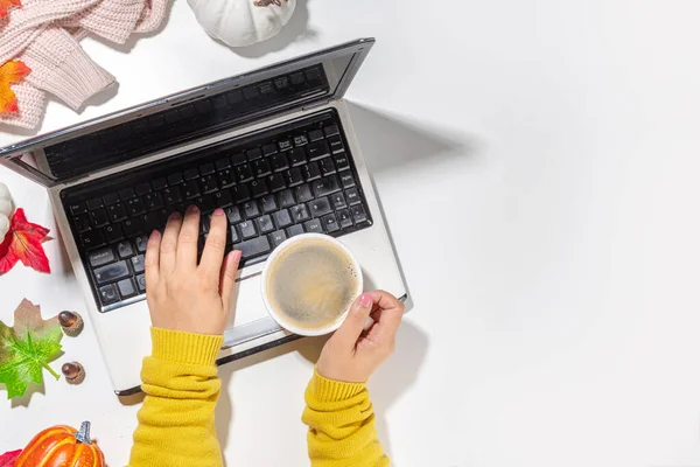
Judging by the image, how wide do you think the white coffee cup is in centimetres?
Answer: 9.5
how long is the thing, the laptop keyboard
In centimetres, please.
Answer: 28.3
